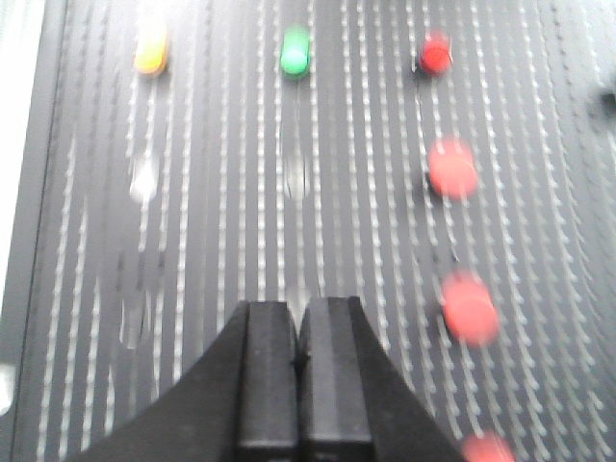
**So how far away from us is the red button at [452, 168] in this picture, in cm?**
37.4cm.

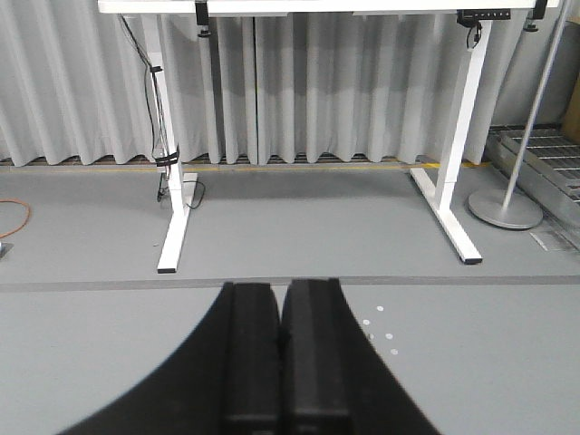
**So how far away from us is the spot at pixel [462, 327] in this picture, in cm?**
128.4cm.

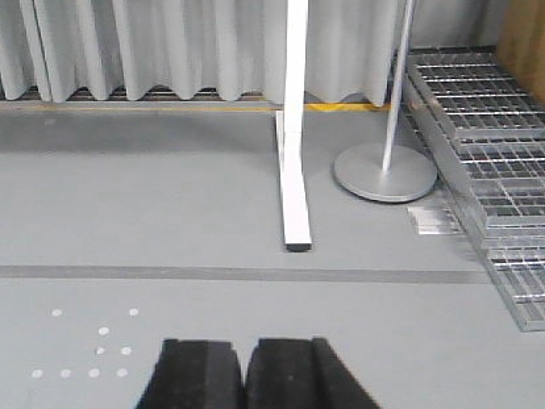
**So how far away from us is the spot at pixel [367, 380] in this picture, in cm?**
121.5cm.

